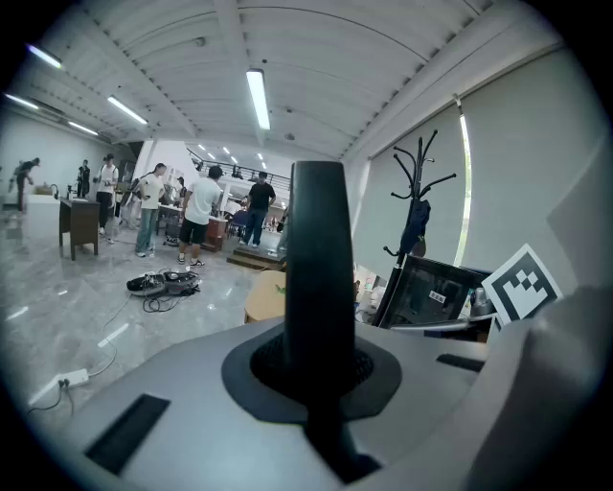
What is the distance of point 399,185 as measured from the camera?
1523mm

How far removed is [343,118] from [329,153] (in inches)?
50.44

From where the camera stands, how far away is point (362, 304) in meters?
1.312

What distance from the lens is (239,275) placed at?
7.706ft

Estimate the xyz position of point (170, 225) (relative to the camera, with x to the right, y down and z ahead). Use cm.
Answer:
(-307.7, -37.0, 264.8)

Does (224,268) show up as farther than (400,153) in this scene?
Yes

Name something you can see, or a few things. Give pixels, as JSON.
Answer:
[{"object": "dark upright bar", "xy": [318, 269]}]

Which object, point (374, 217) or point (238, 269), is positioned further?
point (238, 269)

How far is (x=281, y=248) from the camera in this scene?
4184 mm

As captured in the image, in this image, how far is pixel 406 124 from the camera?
1342 millimetres

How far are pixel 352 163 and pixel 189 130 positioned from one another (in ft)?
13.060

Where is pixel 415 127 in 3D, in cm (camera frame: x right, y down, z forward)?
(139.3, -144.5, 126.8)

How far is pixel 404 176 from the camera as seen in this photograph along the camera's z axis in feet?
4.757

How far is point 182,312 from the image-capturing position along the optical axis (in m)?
1.097

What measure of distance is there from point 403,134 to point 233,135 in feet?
11.896

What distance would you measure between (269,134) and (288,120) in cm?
79.2

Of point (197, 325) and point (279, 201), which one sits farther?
point (279, 201)

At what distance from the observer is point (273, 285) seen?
4.409 feet
